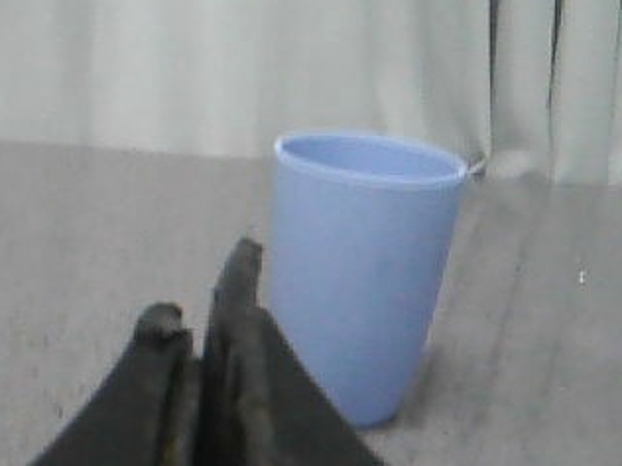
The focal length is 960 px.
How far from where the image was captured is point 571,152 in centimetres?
85.6

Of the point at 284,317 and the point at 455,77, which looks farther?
the point at 455,77

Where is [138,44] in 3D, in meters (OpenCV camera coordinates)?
(-0.139, -0.153, 0.766)

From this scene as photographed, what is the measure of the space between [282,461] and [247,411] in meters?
0.01

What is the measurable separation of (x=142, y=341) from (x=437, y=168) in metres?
0.31

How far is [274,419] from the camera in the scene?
91 mm

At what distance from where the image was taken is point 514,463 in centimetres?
39.8

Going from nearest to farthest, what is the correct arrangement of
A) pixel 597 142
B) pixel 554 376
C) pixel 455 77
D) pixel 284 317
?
pixel 284 317 < pixel 554 376 < pixel 455 77 < pixel 597 142

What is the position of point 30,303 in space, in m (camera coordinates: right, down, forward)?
(-0.141, 0.036, 0.479)

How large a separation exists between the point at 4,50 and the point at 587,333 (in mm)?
487

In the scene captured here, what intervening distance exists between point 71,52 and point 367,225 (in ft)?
1.54

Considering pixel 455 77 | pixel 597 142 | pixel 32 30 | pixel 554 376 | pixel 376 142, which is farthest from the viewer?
pixel 597 142

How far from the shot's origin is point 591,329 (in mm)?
544

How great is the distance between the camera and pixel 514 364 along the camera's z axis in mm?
487

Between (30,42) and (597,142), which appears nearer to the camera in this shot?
(30,42)

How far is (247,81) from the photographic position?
0.79m

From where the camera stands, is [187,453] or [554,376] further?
[554,376]

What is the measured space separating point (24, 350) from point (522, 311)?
274 millimetres

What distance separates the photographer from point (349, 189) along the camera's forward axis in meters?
0.36

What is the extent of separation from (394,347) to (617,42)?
1.777 feet

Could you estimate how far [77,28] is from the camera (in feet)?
2.47

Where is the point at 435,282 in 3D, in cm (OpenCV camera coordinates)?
(4.9, 1.9, 39.5)

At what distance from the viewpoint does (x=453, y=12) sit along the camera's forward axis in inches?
30.94
